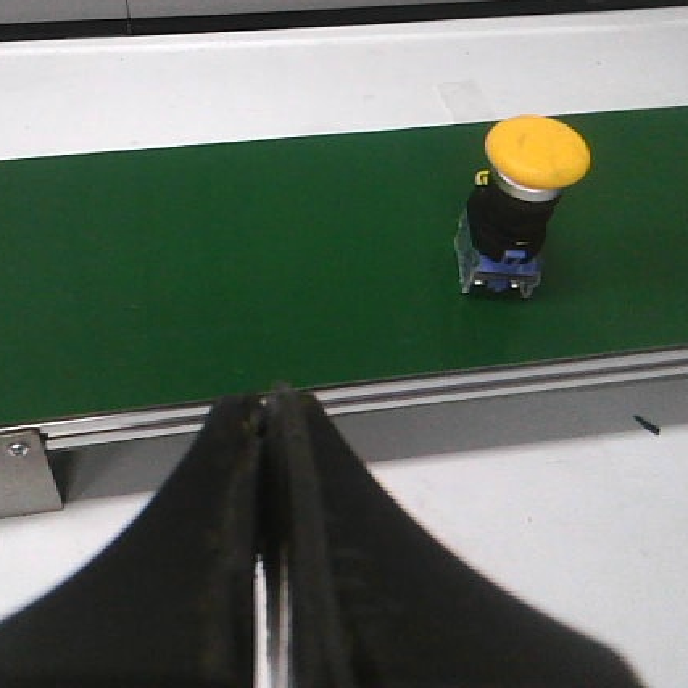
1. Quick check: the yellow button at column 532, row 149 wider than 1.8 centimetres? Yes or no?
yes
2. In this picture, how far from the camera is the yellow button at column 532, row 149? Answer in centimetres.
29.6 centimetres from the camera.
